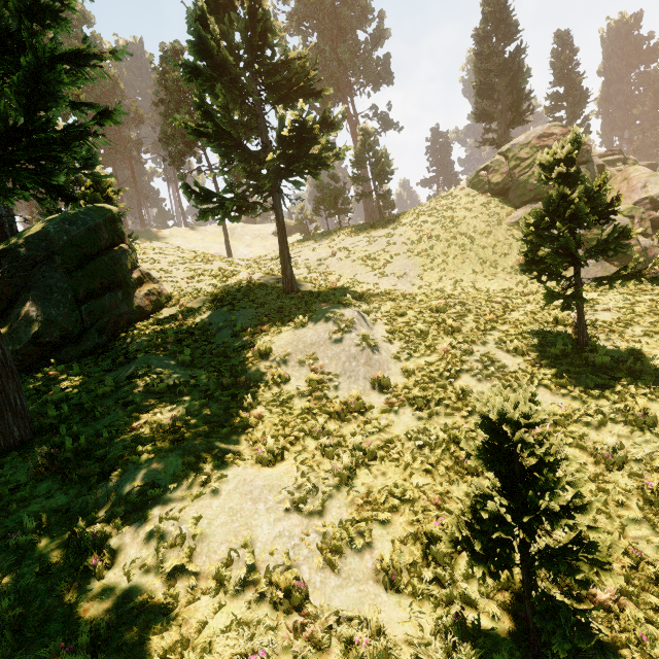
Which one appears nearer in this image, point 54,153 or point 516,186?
point 54,153

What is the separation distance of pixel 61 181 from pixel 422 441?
11.2 metres

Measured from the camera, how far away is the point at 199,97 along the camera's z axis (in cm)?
1468

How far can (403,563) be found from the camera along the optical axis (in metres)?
5.61

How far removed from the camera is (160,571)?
4922 mm

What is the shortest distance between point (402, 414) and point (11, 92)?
10938 mm

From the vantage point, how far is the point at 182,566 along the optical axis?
5.02 metres

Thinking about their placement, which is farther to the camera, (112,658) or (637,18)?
(637,18)

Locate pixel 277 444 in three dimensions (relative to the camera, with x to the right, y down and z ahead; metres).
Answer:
(-1.22, 2.70, 7.75)

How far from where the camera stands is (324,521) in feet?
20.0

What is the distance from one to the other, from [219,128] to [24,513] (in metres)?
16.6

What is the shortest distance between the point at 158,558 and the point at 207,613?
3.94 ft

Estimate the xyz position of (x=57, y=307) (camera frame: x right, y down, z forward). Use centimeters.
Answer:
(-994, -81, 1202)

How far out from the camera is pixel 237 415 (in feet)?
28.4

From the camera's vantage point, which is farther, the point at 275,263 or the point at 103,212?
the point at 275,263

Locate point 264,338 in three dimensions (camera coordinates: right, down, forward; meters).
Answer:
(-2.47, 0.33, 12.45)

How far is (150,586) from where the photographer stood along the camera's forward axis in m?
4.80

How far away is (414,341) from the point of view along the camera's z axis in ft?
39.7

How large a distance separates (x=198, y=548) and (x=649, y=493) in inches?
315

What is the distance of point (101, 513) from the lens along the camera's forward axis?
235 inches

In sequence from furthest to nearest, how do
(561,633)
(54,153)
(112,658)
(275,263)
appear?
(275,263)
(54,153)
(112,658)
(561,633)

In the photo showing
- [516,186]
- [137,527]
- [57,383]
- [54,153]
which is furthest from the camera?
[516,186]

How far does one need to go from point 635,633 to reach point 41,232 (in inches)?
728
